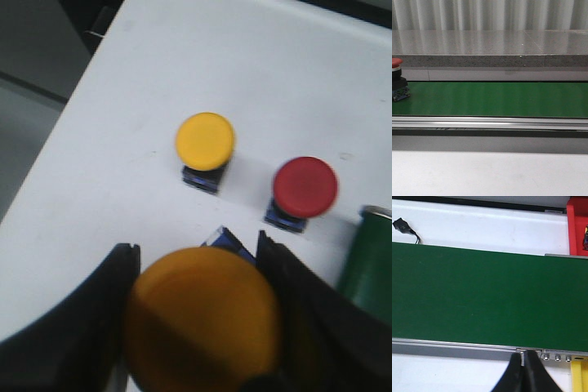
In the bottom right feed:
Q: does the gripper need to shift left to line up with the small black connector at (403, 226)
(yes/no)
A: Yes.
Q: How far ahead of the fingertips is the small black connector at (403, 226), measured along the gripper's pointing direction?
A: About 14.8 inches.
